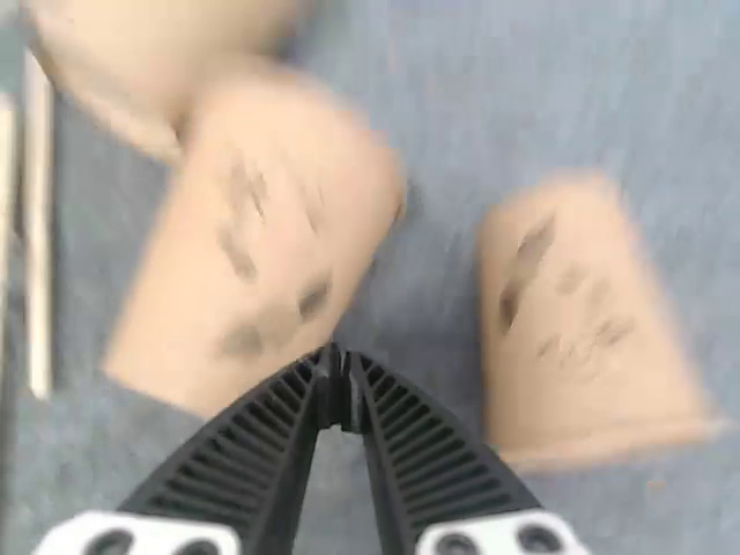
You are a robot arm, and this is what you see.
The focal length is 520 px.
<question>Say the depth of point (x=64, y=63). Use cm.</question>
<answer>16.6 cm.</answer>
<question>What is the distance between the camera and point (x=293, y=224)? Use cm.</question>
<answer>14.1 cm.</answer>
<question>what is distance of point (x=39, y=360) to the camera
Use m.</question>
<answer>0.167 m.</answer>
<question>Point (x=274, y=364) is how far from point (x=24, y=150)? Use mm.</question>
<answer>127 mm.</answer>
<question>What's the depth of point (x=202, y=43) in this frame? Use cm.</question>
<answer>16.0 cm.</answer>
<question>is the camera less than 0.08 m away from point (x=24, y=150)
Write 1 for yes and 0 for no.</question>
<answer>0</answer>
